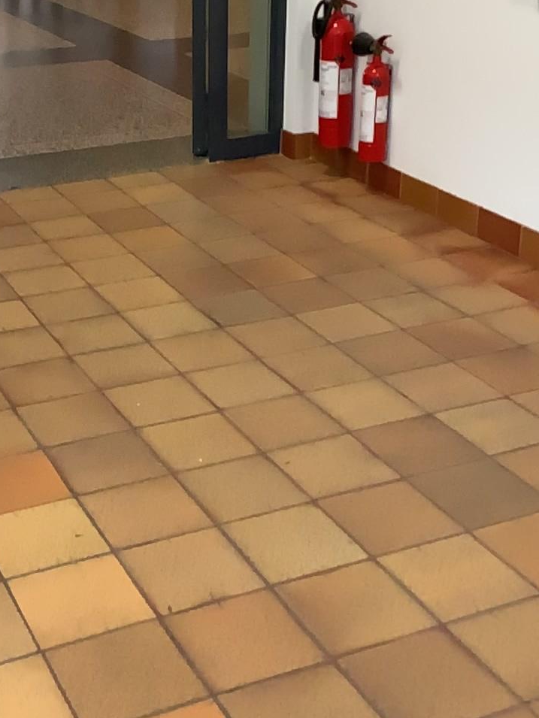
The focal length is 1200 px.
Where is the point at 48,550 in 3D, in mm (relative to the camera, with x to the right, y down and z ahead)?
(-484, 419, 2630)

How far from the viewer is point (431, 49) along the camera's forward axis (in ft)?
15.1

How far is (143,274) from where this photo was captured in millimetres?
4109

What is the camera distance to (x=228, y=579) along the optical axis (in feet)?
8.42

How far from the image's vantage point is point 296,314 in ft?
12.7

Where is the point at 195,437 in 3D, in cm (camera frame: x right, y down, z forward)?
(-19, 20, 312)

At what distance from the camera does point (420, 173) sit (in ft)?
15.9

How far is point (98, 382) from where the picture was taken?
3384 millimetres

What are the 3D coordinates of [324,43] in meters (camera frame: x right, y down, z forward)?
(0.23, -1.29, 4.88)

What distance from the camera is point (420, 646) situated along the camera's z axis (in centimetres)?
239

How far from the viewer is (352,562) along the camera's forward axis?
8.66 feet

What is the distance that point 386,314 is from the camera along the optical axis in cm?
388
